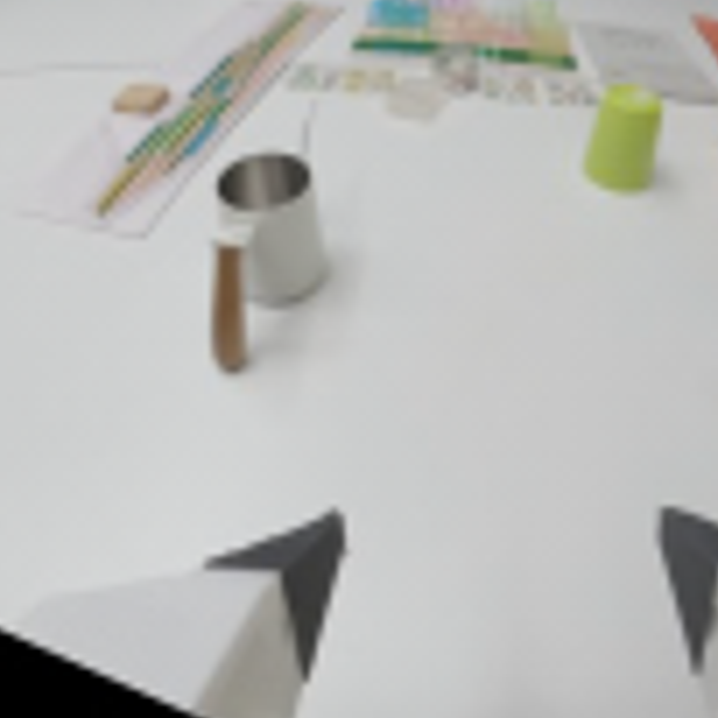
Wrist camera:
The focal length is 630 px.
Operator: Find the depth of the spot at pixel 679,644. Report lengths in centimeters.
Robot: 27.8 cm
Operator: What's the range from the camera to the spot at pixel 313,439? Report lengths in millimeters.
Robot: 383 mm
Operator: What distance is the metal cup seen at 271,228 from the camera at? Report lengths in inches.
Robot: 15.9 in
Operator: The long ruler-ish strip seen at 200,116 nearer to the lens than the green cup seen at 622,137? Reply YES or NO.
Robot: NO
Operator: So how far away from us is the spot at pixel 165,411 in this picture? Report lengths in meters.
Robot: 0.398 m
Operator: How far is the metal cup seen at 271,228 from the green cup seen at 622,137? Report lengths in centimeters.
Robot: 32.8 cm
